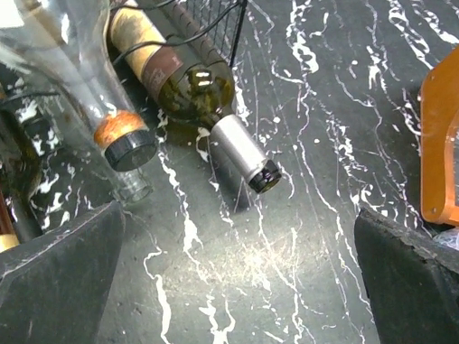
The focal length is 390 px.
If the black cap at pixel (130,151) were nudged slightly to the right from the camera's view, would the black cap at pixel (130,151) and the wine bottle at pixel (16,157) end up closer together or further apart? Answer: further apart
Would choosing the black cap at pixel (130,151) be an error if the request was for whichever of the black cap at pixel (130,151) and the wine bottle at pixel (16,157) is further right in the image? Answer: no
